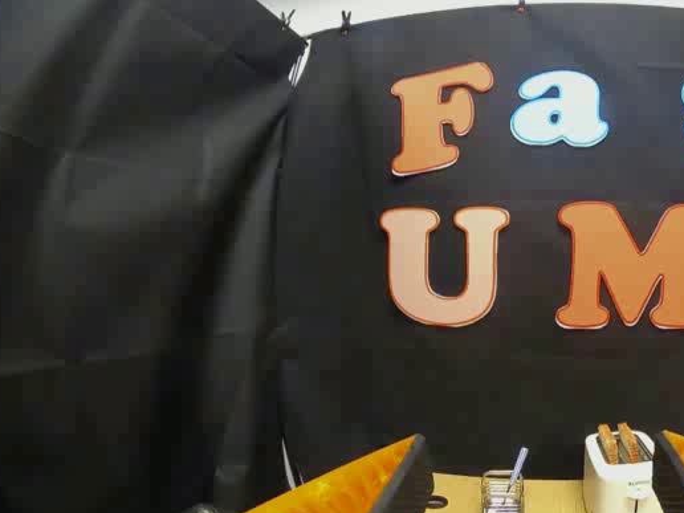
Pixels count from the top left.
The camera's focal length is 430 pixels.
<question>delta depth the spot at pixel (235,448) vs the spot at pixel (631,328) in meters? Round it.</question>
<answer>0.17 meters</answer>
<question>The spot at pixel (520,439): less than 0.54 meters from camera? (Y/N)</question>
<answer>N</answer>
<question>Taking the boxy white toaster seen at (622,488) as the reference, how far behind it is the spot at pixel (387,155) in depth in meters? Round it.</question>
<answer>0.59 meters</answer>
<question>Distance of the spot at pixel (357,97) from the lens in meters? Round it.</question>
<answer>1.10 meters</answer>
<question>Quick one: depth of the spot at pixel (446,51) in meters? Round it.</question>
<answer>1.02 meters</answer>
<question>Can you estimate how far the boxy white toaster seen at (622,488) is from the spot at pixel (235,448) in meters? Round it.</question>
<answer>0.78 meters</answer>
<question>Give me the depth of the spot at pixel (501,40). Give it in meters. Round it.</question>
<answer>0.95 meters</answer>
